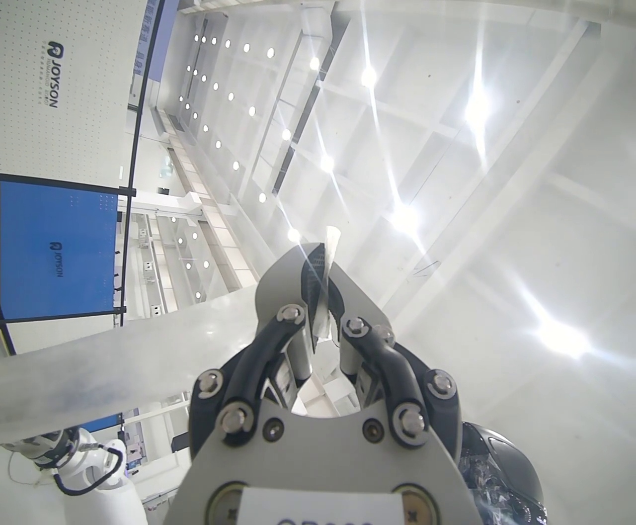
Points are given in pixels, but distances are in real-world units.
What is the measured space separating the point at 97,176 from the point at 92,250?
71.1cm

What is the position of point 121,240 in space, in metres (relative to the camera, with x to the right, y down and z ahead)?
(-1.945, -0.211, 2.185)

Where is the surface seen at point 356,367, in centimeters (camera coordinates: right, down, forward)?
(1.2, 3.9, 8.7)

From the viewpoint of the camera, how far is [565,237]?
12.972 ft

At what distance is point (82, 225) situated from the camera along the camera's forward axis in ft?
6.176

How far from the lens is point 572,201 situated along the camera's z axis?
3.829 m

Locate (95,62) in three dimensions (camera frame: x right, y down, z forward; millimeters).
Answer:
(-1488, -1289, 1365)

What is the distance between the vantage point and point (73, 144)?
5.101ft

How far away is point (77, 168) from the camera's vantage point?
5.412 feet

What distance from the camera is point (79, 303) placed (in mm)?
2243

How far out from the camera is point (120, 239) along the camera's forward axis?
2.176m

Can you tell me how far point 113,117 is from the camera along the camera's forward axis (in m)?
1.590

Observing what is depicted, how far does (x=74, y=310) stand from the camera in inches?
88.70
